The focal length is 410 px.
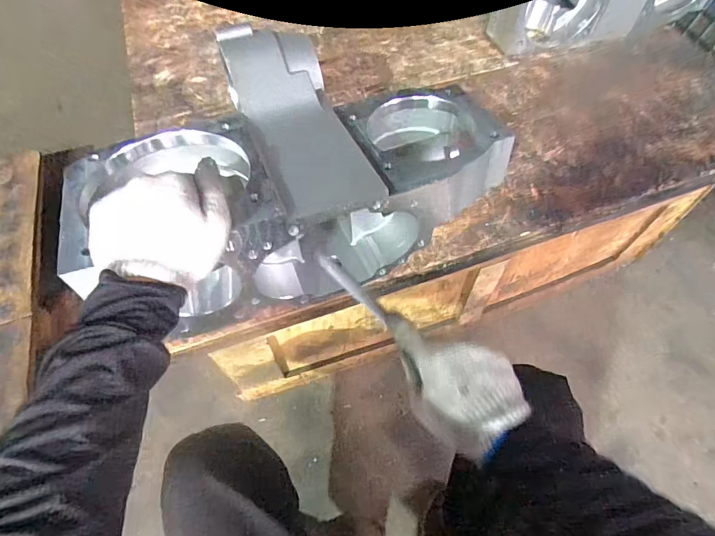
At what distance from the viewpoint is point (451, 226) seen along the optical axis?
0.57m

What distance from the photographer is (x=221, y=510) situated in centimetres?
46.0

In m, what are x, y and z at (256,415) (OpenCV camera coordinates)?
(-0.222, 0.326, 0.896)

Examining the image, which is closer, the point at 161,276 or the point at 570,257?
the point at 161,276

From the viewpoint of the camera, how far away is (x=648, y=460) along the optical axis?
77.0cm

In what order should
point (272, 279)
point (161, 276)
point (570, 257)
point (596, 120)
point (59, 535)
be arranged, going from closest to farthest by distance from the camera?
point (59, 535) < point (161, 276) < point (272, 279) < point (596, 120) < point (570, 257)

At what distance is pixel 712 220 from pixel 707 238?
4.9 centimetres

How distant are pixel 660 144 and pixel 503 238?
33.5cm

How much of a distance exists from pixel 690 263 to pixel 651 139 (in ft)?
2.17

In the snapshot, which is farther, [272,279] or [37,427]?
[272,279]

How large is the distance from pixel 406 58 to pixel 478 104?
0.18 metres

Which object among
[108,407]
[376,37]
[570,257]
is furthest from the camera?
[570,257]

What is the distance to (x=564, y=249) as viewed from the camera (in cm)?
85.7

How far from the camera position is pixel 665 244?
1.02 meters

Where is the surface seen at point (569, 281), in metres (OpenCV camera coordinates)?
(0.524, 0.035, 1.006)

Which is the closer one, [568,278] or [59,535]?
[59,535]

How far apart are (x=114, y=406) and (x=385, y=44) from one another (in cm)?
79.1

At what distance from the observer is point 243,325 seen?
19.44 inches

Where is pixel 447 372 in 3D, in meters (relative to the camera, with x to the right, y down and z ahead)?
(0.079, 0.091, 0.357)

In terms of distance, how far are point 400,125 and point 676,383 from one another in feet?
2.82

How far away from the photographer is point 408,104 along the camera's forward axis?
0.47 meters

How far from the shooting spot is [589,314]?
3.231 ft

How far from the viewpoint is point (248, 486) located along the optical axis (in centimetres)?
48.8
